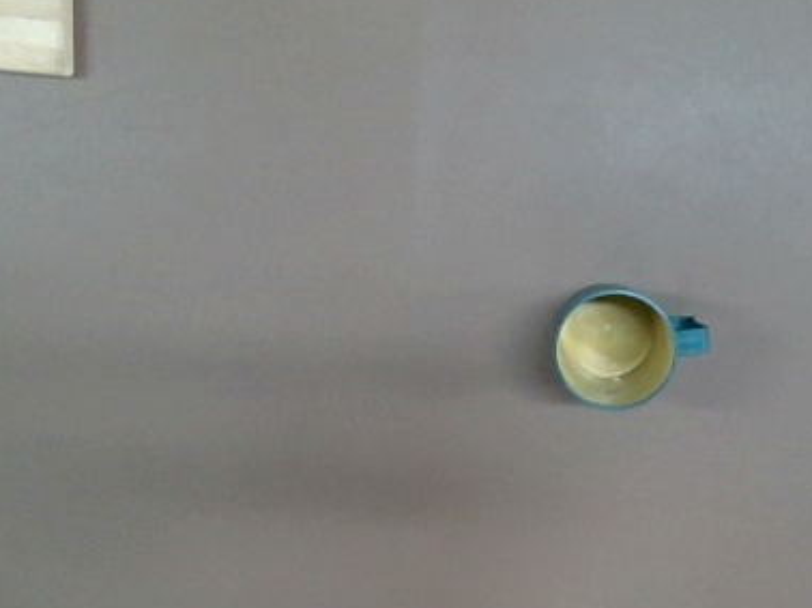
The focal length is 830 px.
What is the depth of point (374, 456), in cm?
67.6
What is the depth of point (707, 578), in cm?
68.5
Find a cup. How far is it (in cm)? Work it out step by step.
Position in the image: (621, 344)
Endpoints: (558, 321), (670, 375)
Size in the image = sqrt((670 - 558)^2 + (375 - 321)^2) = 124 px
Physical size ≈ 9.8 cm
Depth = focal length * physical size / size in the image = 830 * 9.8 / 124 = 65.6 cm
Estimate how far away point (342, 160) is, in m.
0.627
